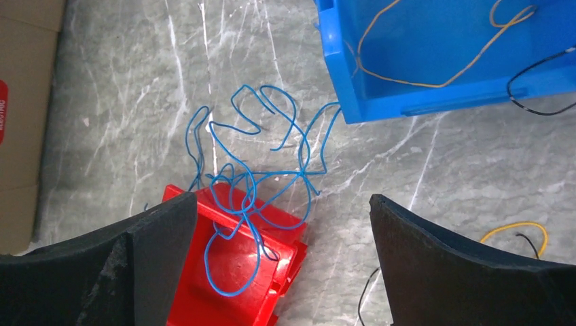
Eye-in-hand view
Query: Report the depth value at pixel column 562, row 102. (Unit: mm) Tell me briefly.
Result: Pixel column 562, row 102 sits 220 mm from the camera.
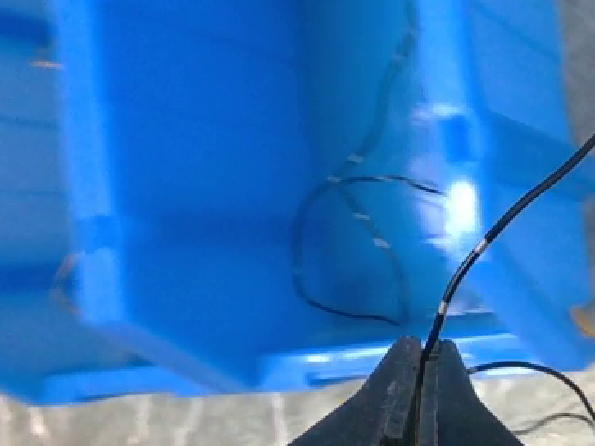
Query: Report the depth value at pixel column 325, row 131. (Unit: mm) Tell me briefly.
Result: Pixel column 325, row 131 sits 343 mm from the camera.
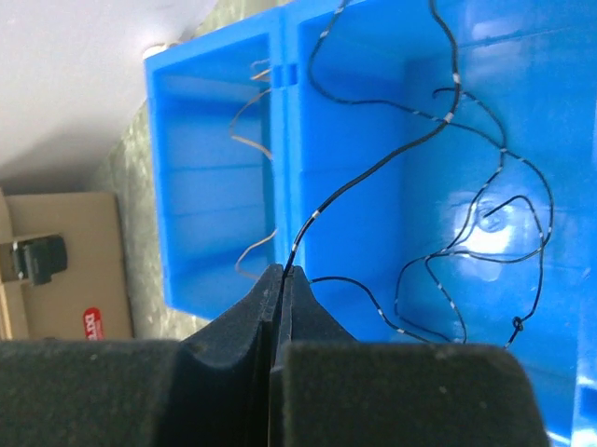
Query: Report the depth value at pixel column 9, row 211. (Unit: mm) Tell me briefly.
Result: Pixel column 9, row 211 sits 507 mm from the camera.
